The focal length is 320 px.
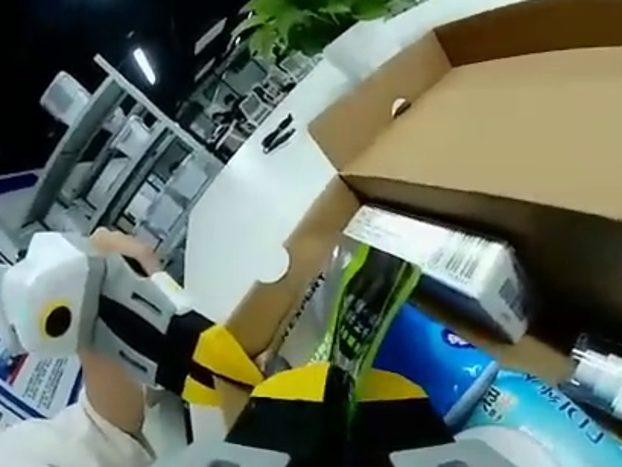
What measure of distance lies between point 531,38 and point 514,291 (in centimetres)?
19.4

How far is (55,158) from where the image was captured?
1687 mm

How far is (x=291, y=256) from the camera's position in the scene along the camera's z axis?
218 mm

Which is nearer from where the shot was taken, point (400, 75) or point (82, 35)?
point (400, 75)

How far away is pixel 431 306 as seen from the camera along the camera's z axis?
0.520 ft

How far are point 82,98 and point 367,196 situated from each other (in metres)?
2.525

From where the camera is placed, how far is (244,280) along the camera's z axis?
0.494 meters

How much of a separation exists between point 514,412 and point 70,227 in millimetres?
2670

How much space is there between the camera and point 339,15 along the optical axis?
49.4cm

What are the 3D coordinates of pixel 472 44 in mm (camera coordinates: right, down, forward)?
(136, -160, 212)

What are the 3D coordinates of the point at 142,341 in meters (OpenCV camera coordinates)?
(-0.101, 0.065, 0.165)

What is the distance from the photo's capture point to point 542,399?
0.072m

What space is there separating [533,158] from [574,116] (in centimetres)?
3.6

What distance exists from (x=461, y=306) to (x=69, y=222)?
265.3 centimetres

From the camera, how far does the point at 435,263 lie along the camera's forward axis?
12.6 cm

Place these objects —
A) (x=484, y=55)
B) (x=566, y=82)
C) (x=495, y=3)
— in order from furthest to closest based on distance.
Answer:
(x=495, y=3) → (x=484, y=55) → (x=566, y=82)

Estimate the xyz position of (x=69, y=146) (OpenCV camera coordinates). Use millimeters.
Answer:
(-1785, -607, 1787)

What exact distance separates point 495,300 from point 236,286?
0.444 m

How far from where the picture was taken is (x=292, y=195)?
0.564 meters

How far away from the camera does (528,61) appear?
16.2 cm

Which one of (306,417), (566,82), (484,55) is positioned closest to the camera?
(306,417)

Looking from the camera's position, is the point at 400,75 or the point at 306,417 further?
the point at 400,75

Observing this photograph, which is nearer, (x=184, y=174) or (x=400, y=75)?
(x=400, y=75)
